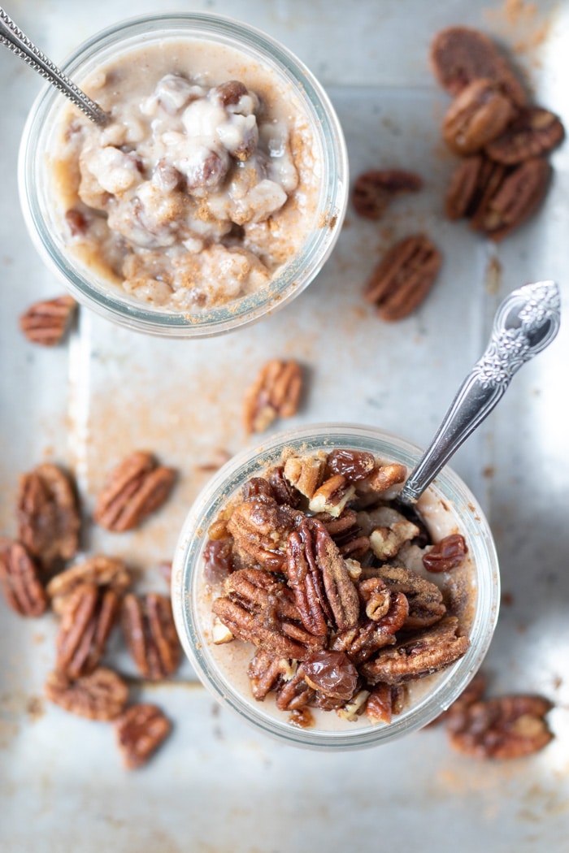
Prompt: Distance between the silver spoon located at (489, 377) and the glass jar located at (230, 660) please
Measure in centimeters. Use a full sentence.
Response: The direct distance between the silver spoon located at (489, 377) and the glass jar located at (230, 660) works out to 11 centimeters.

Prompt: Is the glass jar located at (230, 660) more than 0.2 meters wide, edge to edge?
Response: no

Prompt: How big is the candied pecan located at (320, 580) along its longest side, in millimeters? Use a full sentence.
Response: Physically, the candied pecan located at (320, 580) is about 30 millimeters in length.

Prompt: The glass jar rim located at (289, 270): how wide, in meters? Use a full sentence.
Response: The width of the glass jar rim located at (289, 270) is 0.09 meters.

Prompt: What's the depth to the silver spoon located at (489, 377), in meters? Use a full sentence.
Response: In this image, the depth of the silver spoon located at (489, 377) is roughly 0.30 meters.

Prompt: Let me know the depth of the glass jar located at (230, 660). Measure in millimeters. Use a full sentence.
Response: Relative to the camera, the glass jar located at (230, 660) sits at a depth of 343 millimeters.

